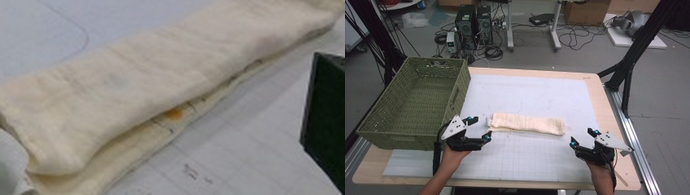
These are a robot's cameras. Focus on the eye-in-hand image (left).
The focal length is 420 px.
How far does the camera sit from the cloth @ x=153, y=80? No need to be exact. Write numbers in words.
nine inches
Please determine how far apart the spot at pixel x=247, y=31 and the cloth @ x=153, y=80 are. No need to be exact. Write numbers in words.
three inches
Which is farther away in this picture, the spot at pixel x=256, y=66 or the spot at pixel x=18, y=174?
the spot at pixel x=256, y=66
